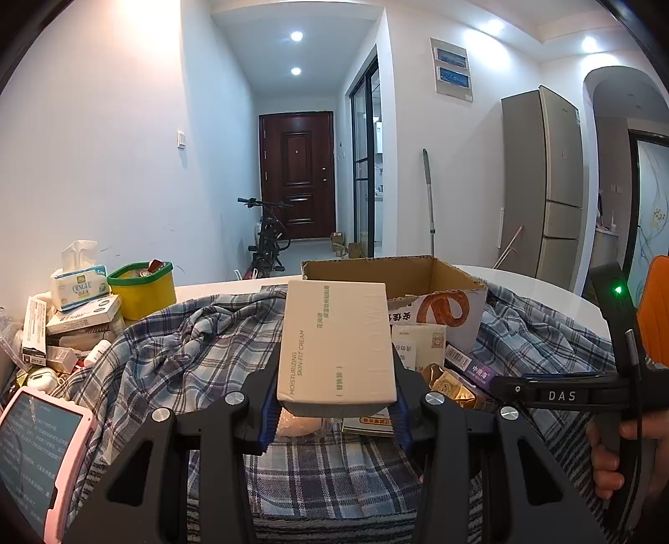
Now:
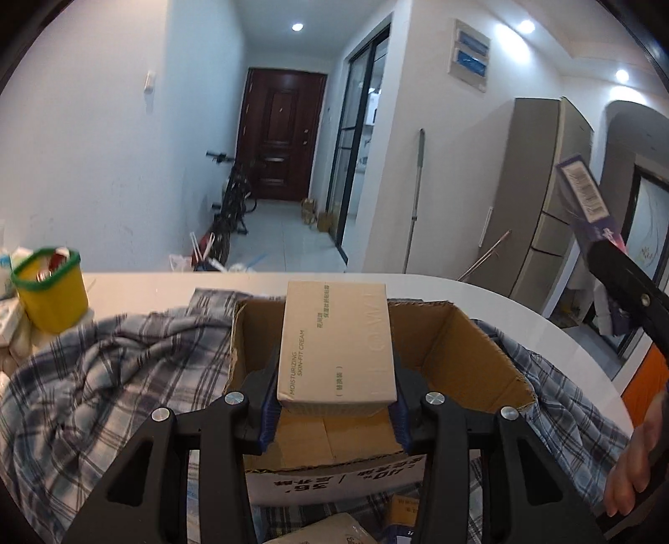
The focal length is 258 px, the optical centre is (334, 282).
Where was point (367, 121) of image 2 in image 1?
[377, 150]
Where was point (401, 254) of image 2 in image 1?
hidden
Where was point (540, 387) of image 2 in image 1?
[525, 315]
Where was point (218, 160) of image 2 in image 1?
[250, 204]
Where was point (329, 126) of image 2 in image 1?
[344, 160]
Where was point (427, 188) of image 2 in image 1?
[439, 201]
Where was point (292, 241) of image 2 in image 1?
hidden
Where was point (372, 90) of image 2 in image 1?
[377, 119]
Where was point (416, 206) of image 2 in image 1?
[432, 221]
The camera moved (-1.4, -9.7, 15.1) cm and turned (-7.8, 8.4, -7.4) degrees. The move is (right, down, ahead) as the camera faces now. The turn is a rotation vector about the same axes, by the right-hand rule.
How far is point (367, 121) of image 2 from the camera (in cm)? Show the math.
Match in image 1: (377, 150)
Lens distortion: too large to triangulate
Depth ≈ 200.9 cm
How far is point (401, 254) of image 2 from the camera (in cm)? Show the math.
Match in image 1: hidden, so can't triangulate
Depth ≈ 163.7 cm
